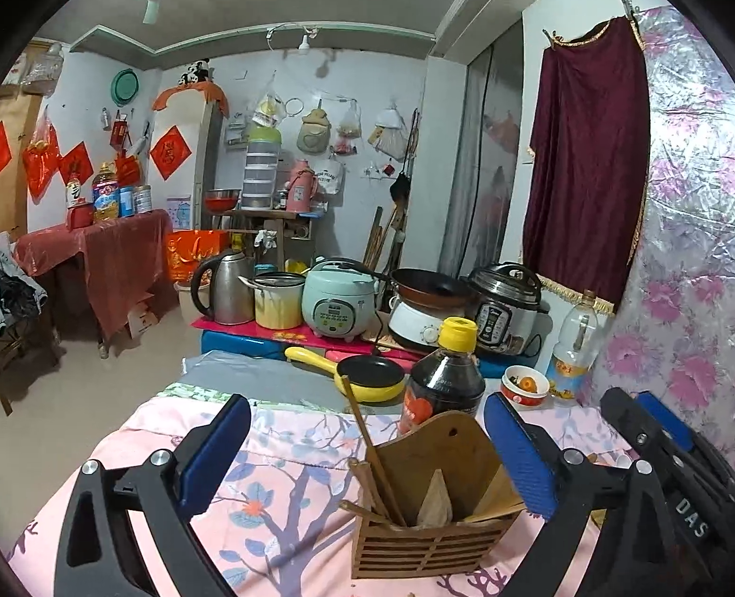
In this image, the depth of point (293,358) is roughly 0.658 m.
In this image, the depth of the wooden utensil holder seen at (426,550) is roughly 0.187 m.
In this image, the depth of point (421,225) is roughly 2.097 m.
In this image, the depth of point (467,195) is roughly 2.038 m.
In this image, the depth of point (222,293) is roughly 0.812 m.
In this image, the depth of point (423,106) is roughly 1.781 m.
